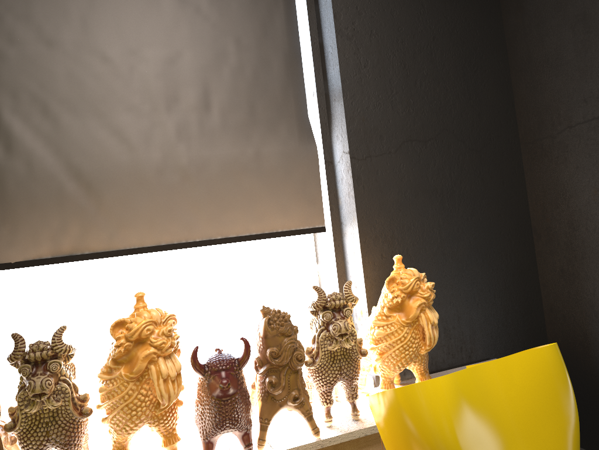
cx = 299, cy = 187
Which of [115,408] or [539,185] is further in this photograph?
[539,185]

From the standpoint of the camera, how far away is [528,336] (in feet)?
9.51

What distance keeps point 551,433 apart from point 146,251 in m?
1.79

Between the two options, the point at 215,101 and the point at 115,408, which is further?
the point at 215,101

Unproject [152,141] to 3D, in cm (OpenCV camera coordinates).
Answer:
(-71, -22, 251)

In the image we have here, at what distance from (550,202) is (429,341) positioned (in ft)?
4.08

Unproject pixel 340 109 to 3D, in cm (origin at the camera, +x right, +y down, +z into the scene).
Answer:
(21, -41, 269)

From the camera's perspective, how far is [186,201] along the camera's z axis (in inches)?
100

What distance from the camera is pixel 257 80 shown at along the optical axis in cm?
274

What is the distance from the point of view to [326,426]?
6.90ft

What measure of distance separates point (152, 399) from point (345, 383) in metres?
0.78

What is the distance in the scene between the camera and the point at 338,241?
9.18 ft

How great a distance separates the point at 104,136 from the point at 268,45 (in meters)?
0.98

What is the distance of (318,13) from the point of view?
2.85 metres

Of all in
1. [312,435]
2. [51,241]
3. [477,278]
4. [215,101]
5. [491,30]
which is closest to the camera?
[312,435]

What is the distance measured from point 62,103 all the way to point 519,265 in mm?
2537

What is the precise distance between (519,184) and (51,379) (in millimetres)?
2533

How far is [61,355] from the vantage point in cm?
174

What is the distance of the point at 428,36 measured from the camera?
288 cm

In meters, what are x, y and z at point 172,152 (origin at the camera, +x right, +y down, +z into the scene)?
(-0.62, -0.17, 2.54)

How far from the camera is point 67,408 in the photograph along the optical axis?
5.68 feet

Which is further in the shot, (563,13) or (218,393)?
(563,13)

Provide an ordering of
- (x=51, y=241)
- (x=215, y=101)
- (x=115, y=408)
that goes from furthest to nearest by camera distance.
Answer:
(x=215, y=101), (x=51, y=241), (x=115, y=408)
